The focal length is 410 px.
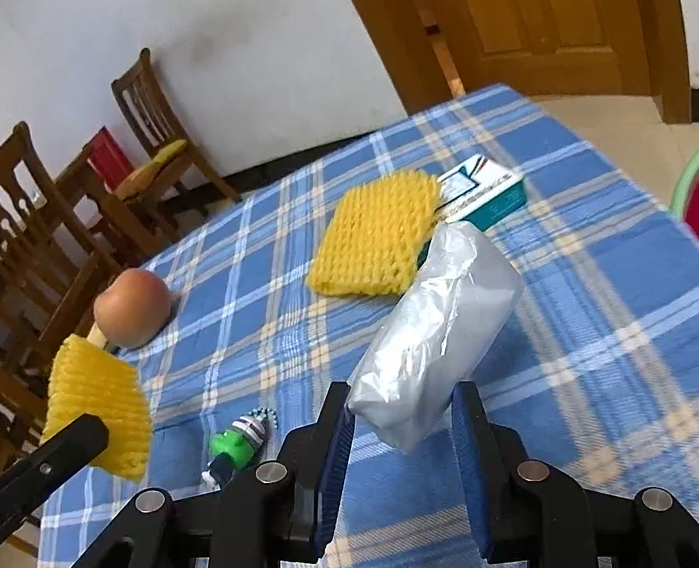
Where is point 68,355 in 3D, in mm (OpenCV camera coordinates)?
(-148, 35, 175)

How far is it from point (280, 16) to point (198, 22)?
0.388m

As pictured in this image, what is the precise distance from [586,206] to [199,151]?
6.588 ft

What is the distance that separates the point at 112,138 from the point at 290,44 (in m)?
1.274

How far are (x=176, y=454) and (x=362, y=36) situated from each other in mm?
1329

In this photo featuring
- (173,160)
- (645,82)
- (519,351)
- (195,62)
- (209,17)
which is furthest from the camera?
(173,160)

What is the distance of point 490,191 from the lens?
0.747ft

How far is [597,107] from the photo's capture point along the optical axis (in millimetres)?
1161

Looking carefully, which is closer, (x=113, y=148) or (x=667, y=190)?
(x=667, y=190)

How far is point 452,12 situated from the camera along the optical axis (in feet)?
4.247

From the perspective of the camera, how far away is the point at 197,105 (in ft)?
5.445

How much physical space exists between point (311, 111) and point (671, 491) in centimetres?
162.5

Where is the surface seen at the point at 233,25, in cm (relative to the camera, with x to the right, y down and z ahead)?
(-47.0, -96.3, 128.8)

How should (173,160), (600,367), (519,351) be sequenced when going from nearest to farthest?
(600,367)
(519,351)
(173,160)

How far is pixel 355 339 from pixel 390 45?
124.7 cm

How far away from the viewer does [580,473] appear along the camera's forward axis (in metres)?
0.123

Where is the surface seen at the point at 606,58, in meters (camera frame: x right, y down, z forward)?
(0.863, -0.800, 1.064)

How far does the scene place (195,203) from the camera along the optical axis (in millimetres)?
2111

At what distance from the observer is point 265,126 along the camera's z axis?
165.1cm

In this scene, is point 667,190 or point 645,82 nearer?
point 667,190

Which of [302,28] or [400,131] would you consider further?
[302,28]

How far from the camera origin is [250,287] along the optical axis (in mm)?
319

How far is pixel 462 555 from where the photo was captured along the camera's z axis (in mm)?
126
